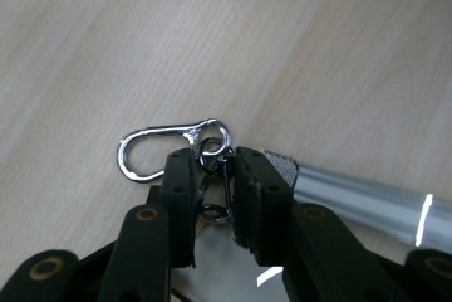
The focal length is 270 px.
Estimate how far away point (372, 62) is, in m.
0.119
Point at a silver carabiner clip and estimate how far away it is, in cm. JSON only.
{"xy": [158, 142], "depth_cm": 11.5}
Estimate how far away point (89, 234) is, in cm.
11.3
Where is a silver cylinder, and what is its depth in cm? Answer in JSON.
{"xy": [365, 201], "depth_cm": 11.5}
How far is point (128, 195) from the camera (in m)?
0.114
